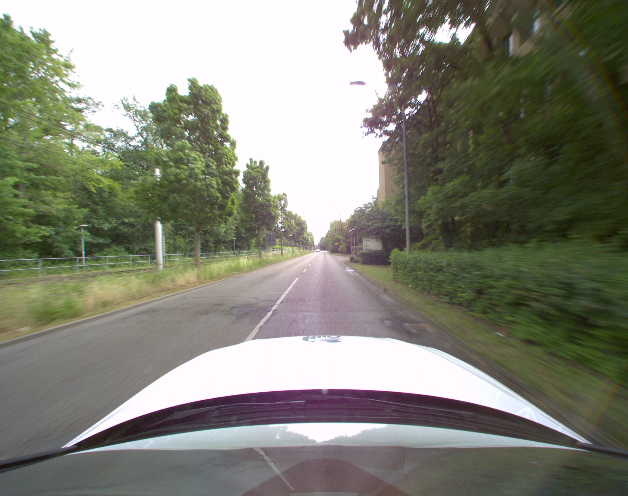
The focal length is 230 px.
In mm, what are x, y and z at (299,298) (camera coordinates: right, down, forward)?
(-606, 1624, 7493)

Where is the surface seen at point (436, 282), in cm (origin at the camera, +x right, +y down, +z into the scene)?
(326, 99, 647)

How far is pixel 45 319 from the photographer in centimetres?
505

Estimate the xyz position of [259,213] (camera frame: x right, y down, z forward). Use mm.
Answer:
(-6054, -3382, 24143)

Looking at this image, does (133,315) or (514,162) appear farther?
(133,315)

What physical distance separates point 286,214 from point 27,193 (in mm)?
26241

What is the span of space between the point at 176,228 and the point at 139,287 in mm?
36065

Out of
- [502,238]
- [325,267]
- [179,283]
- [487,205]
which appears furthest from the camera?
[325,267]

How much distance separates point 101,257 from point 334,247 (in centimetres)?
5458

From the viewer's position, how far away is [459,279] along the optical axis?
5.27 m

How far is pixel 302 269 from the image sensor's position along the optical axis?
1777 centimetres

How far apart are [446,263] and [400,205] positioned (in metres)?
5.17

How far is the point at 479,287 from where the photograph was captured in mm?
4807

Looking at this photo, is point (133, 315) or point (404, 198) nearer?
point (133, 315)

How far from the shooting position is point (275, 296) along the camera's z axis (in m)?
7.85

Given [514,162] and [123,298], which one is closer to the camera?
[514,162]

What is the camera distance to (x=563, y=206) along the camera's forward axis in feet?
14.0

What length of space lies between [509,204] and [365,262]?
14581 mm

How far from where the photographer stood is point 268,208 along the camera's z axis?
24.4m

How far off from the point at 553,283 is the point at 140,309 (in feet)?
28.3

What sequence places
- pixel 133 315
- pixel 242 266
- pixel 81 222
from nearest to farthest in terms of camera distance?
pixel 133 315
pixel 242 266
pixel 81 222

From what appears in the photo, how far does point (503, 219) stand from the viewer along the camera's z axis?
17.9ft

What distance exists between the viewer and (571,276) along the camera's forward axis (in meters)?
2.91
